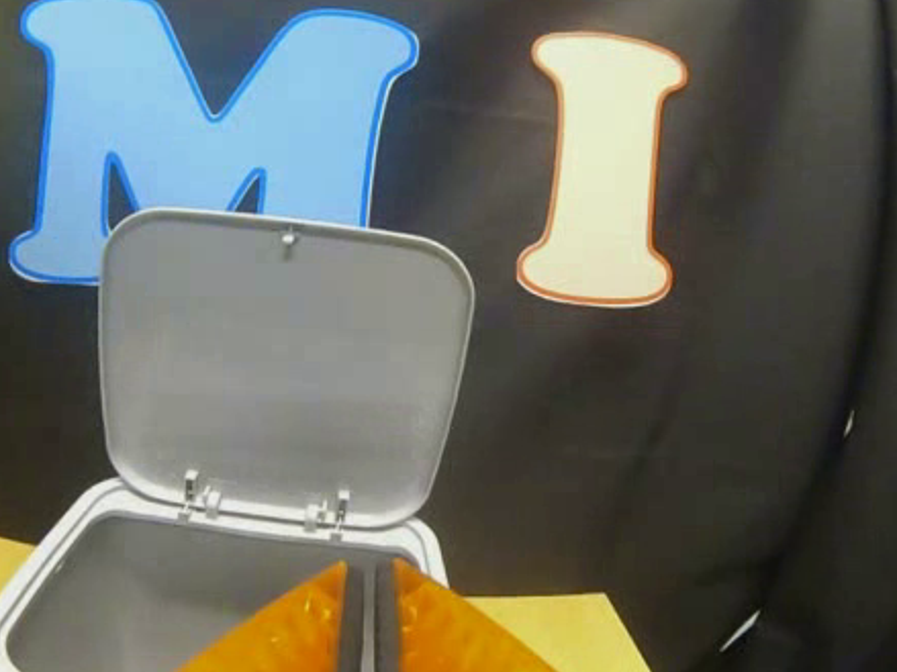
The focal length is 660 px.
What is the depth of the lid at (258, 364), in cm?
34.7
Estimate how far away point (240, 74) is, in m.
0.517
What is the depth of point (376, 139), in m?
0.546
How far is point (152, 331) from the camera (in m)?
0.320
